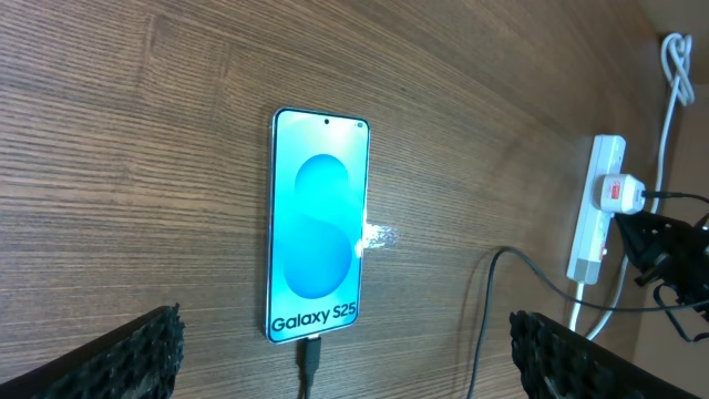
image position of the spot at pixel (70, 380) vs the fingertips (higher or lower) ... Lower.
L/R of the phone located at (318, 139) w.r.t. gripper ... Left.
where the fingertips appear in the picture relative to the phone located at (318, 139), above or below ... Below.
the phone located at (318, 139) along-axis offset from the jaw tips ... 15 cm.
